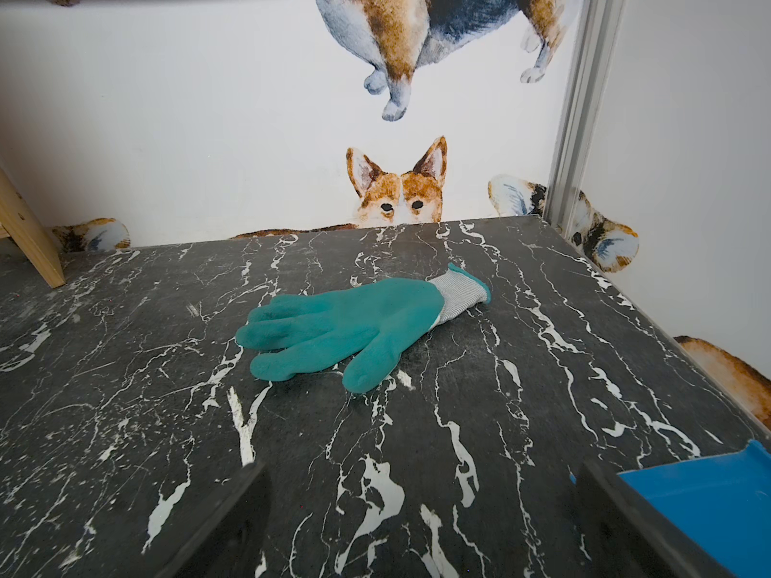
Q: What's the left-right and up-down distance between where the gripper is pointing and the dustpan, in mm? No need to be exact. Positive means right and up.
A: +185, -97
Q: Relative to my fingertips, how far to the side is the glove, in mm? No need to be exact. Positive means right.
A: -62
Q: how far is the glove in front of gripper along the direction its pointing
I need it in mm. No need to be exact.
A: 180
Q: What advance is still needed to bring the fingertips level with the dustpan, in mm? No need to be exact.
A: 49
